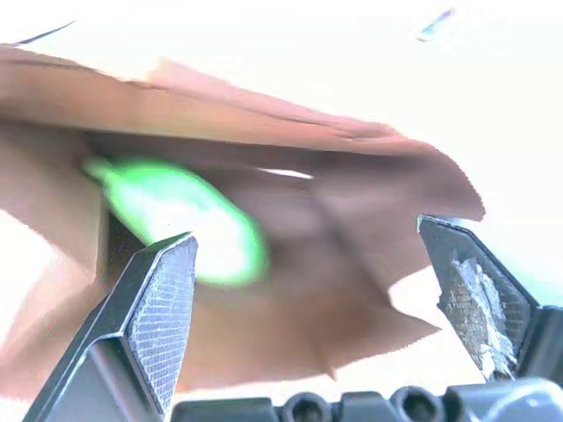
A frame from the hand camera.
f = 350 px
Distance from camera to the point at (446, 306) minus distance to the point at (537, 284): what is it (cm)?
The point at (446, 306) sits 2.7 cm further back.

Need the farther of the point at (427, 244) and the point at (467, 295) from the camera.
Probably the point at (427, 244).

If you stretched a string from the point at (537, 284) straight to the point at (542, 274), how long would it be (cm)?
Roughly 0.5 cm in a straight line.

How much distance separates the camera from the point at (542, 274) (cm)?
Looks like 6.5 cm.

